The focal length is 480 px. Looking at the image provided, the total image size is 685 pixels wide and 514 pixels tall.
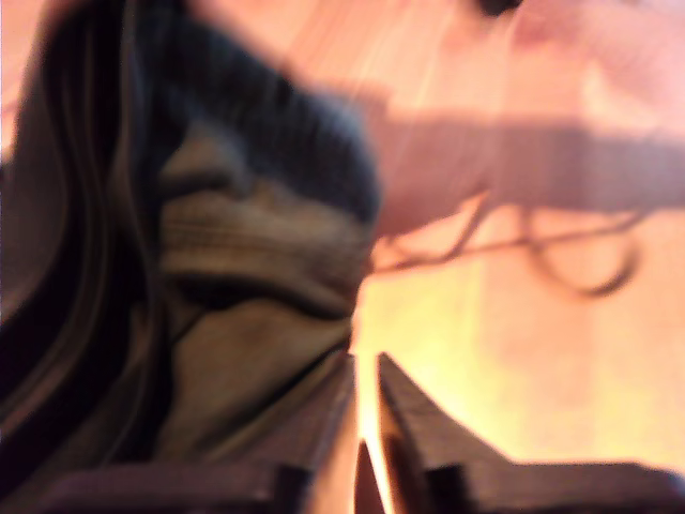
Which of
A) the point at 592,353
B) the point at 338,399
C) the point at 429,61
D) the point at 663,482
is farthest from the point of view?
the point at 429,61

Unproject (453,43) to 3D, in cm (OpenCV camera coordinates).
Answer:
(6.6, -15.0, 32.6)

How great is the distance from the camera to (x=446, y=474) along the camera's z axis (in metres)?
0.065

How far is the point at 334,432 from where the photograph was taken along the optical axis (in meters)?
0.095

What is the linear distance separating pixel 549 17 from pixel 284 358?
331 millimetres

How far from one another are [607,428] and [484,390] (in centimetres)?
4.2

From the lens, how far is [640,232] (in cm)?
22.3

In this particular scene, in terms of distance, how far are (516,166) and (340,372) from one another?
6.96 inches

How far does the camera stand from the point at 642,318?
194mm

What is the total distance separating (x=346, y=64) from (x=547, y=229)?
0.553ft

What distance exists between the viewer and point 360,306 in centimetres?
19.5

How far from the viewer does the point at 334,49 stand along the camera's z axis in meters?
0.319

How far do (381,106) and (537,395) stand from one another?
18.3 centimetres

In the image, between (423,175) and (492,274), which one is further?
(423,175)

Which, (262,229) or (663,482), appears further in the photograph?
(262,229)

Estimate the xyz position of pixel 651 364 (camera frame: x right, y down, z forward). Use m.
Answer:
(0.110, 0.036, 0.181)

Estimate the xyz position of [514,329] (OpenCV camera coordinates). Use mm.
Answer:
(62, 24, 189)

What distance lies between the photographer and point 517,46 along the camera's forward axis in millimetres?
326

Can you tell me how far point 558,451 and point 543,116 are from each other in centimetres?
19.3

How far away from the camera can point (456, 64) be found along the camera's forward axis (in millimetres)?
310

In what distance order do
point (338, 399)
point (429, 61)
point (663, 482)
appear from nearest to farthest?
point (663, 482) < point (338, 399) < point (429, 61)

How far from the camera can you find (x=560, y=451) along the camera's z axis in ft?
0.526

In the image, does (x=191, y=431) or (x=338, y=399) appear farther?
(x=191, y=431)
